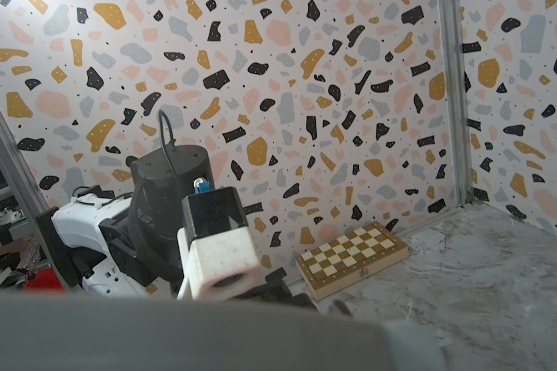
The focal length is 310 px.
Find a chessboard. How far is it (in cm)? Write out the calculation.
Location: (350, 257)
Opposite edges: (305, 279), (395, 236)
Size in pixels = sqrt((395 - 305)**2 + (279 - 236)**2) = 100 px
Physical size ~ 24.2 cm
Distance = focal length * physical size / size in pixels = 310 * 24.2 / 100 = 75.0 cm
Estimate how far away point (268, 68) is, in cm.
71.2
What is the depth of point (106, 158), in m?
0.669
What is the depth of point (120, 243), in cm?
29.6
